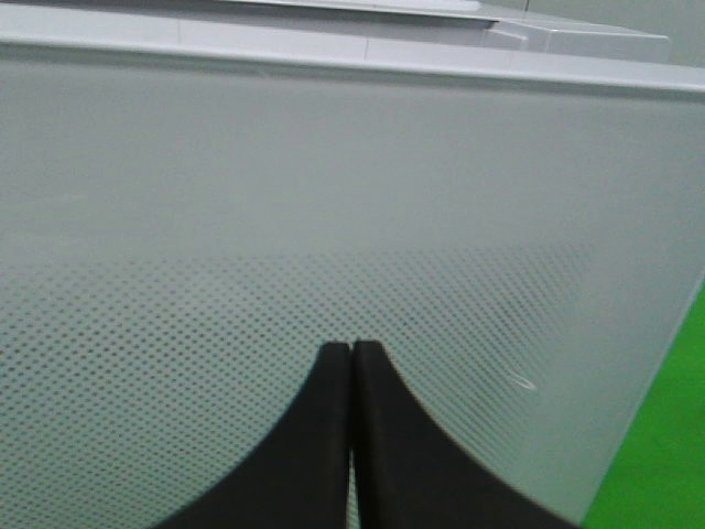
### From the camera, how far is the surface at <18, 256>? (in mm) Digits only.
157

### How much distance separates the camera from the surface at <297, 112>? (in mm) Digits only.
159

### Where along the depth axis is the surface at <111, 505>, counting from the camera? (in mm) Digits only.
202

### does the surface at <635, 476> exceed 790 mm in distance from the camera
Nope.

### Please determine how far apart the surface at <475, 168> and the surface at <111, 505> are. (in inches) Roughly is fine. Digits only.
7

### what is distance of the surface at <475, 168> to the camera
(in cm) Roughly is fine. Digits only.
18

